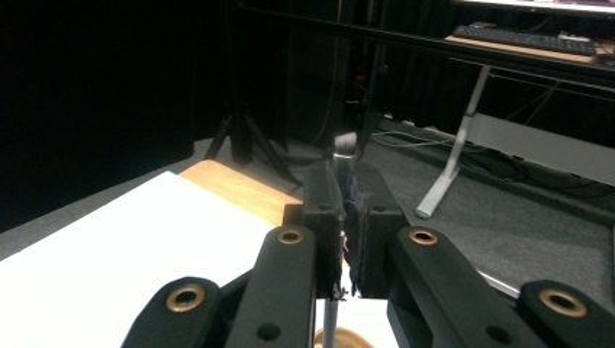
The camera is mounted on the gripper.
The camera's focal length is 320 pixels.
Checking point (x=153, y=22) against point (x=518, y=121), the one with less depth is point (x=153, y=22).
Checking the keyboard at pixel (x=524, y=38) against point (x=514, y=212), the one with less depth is the keyboard at pixel (x=524, y=38).
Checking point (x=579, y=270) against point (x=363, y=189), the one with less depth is point (x=363, y=189).
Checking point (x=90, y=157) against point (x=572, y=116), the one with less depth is point (x=90, y=157).
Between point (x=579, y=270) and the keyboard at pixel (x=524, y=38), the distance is 38.1 inches.
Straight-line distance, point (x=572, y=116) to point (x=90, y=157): 80.5 inches.
